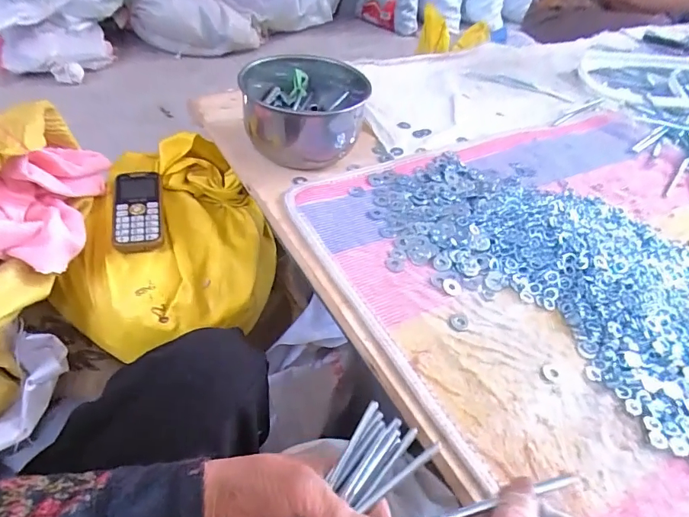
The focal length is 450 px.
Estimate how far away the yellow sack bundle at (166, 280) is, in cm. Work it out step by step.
Edges: (167, 136), (167, 342)
Physical size: about 26.1 cm
Size in pixels = 342 - 136 = 206 px
Depth = focal length * physical size / size in pixels = 450 * 26.1 / 206 = 57.0 cm
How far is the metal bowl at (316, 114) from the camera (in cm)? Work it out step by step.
Edges: (237, 85), (371, 85)
Physical size: about 17.6 cm
Size in pixels = 371 - 237 = 134 px
Depth = focal length * physical size / size in pixels = 450 * 17.6 / 134 = 59.1 cm
